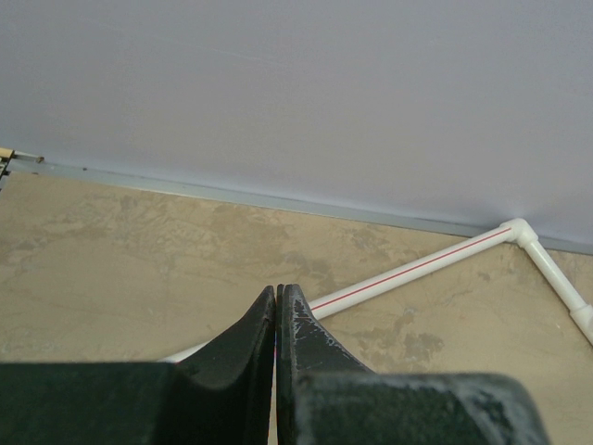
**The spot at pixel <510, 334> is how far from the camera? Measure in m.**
I'd say 0.580m.

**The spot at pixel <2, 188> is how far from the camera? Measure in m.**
I'd say 0.511m.

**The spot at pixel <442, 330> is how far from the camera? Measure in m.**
I'd say 0.556m.

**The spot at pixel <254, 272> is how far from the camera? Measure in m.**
I'd say 0.533m.

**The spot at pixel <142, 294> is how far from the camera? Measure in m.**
I'd say 0.482m.

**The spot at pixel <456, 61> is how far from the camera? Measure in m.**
I'd say 0.418m.

